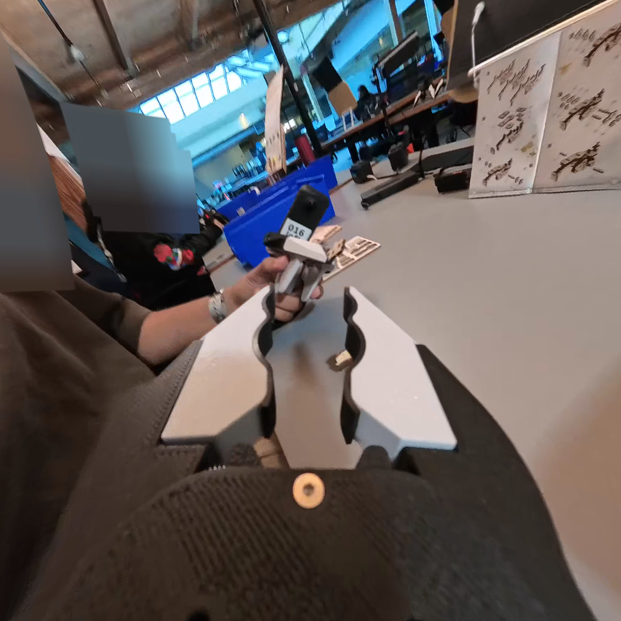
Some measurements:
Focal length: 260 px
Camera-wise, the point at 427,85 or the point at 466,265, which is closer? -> point at 466,265
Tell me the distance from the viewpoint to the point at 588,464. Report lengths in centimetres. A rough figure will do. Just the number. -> 14
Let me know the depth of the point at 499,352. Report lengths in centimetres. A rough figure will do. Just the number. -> 20
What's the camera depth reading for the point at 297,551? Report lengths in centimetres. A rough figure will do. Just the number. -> 4
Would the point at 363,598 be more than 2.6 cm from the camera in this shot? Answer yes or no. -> yes
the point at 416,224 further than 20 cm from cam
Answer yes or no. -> yes
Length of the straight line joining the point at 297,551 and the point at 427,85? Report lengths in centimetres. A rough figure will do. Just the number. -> 245
